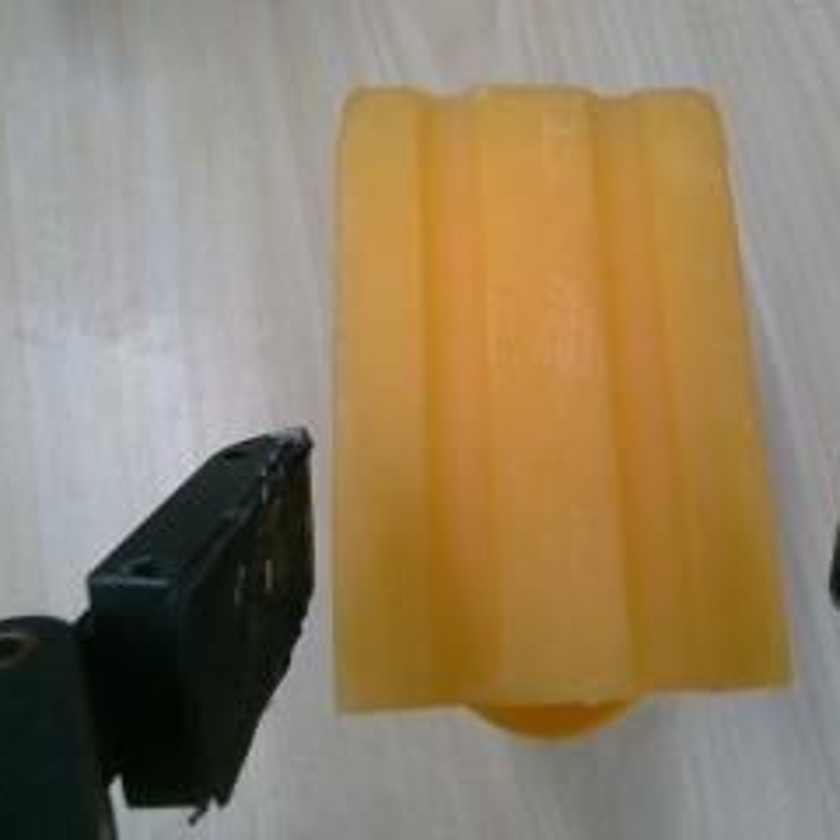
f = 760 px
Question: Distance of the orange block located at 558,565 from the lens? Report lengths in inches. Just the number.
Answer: 4.7

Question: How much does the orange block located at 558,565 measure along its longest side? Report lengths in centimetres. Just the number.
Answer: 11.8

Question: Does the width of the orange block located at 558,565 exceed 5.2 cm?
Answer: yes

